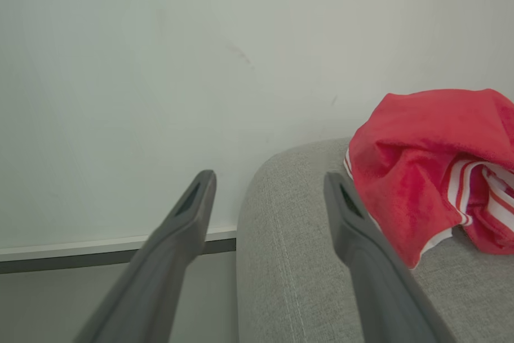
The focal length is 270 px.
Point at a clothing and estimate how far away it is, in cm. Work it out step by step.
Pixel: (461, 158)
Endpoints: (468, 90), (487, 252)
Size in pixels = √((487 − 468)² + (252 − 90)²) = 163 px
Actual size ≈ 11.8 cm
Distance = focal length × actual size ÷ size in pixels = 270 × 11.8 ÷ 163 = 19.5 cm
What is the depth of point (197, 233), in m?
0.084
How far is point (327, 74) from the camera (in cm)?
45.0
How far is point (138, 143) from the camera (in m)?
0.464
